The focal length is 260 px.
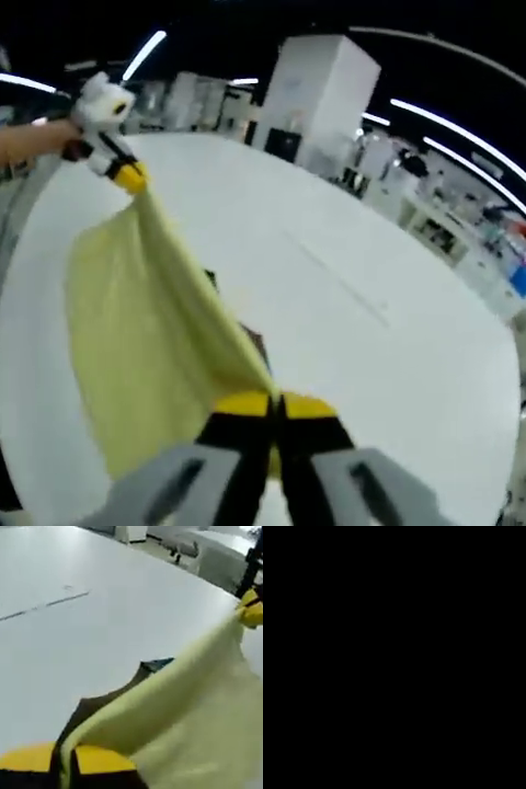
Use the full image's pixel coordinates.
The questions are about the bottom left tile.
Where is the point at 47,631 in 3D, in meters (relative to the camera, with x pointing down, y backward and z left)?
(-0.040, -0.369, 0.127)

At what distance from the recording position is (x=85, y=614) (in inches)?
17.19

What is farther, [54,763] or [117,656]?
[117,656]

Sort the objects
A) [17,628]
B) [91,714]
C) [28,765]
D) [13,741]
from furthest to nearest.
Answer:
[17,628] > [91,714] > [13,741] > [28,765]

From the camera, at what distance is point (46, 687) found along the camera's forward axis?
0.283m

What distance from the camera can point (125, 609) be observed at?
0.488m

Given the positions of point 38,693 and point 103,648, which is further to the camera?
point 103,648

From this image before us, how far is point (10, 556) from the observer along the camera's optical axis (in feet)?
1.906

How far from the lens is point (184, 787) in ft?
0.666

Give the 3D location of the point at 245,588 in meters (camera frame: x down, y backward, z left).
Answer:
(-0.255, -0.927, -0.475)

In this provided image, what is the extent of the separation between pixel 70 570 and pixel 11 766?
1.877ft

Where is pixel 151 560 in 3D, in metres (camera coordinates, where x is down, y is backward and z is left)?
(-0.328, -0.830, -0.082)

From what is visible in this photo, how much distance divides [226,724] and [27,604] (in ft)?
1.211

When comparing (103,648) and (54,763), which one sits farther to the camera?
(103,648)

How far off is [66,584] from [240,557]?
6.273ft

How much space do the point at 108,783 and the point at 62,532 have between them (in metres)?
1.002

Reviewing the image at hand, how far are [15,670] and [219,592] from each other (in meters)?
0.651

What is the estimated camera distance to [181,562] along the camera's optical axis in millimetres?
3215

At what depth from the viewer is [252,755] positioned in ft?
0.884

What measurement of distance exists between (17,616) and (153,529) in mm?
5345

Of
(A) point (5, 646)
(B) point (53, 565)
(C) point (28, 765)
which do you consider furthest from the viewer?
(B) point (53, 565)

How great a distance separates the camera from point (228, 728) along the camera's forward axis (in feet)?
0.946

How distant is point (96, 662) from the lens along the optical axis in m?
0.344
